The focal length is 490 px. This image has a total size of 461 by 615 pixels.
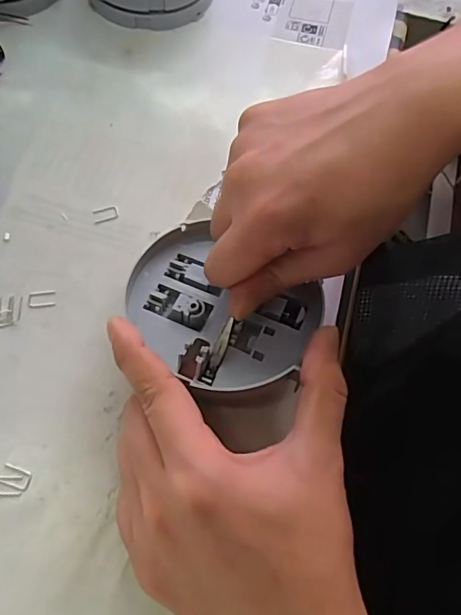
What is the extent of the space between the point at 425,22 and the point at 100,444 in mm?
393

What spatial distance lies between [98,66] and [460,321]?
0.341 meters

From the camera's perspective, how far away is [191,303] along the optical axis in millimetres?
260

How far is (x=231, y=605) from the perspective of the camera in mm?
208

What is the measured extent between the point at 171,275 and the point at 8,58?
0.693 ft

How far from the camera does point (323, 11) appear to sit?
0.366 metres

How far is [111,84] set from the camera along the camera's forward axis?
329 mm

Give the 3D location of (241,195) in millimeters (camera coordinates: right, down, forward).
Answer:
(5, -51, 219)

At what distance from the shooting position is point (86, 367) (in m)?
0.273

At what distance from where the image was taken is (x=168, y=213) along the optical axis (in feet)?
1.016

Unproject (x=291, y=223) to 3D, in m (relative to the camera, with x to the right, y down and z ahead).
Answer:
(0.026, -0.037, 0.213)

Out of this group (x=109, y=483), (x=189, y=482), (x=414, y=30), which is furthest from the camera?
(x=414, y=30)

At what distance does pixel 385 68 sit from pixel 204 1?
0.670ft

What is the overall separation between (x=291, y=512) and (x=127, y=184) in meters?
0.214

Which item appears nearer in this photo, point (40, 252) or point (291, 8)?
point (40, 252)

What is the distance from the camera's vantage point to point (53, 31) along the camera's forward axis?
1.131ft

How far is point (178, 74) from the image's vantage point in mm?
339

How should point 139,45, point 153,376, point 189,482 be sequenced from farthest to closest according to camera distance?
point 139,45 → point 153,376 → point 189,482

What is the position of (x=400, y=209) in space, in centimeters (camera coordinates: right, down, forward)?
(7.4, -4.4, 21.9)

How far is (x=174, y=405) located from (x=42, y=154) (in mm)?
199

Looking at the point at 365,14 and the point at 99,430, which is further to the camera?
the point at 365,14

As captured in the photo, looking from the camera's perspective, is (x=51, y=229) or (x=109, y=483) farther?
(x=51, y=229)

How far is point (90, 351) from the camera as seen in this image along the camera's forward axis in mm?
276
